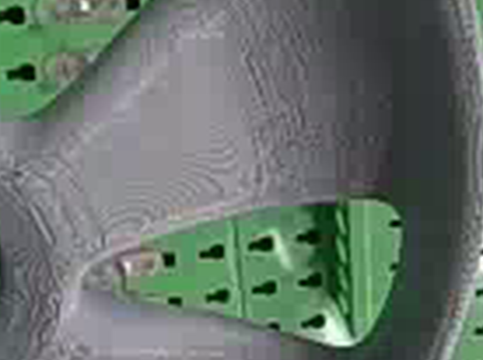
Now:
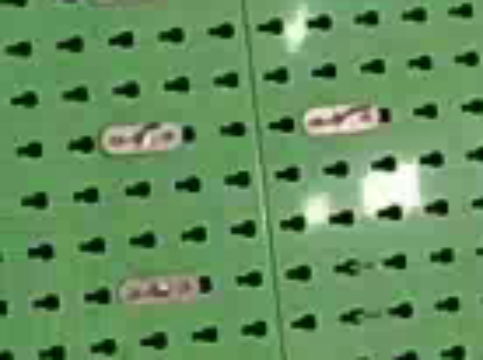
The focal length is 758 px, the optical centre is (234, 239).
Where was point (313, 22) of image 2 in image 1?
out of view
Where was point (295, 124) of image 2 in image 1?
out of view
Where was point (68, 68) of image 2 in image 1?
out of view
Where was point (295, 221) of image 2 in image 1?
out of view
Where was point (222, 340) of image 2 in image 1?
out of view
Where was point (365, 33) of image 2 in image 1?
out of view
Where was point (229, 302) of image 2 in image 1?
out of view
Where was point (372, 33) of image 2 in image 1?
out of view
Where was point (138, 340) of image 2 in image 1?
out of view
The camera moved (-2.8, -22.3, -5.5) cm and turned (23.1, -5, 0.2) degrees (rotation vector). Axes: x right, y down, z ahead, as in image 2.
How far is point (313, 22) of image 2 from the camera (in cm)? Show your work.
Same point in image 1: out of view, so can't triangulate
Depth by eye ≈ 78.0 cm
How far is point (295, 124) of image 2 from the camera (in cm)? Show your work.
Same point in image 1: out of view, so can't triangulate
Depth by eye ≈ 75.8 cm
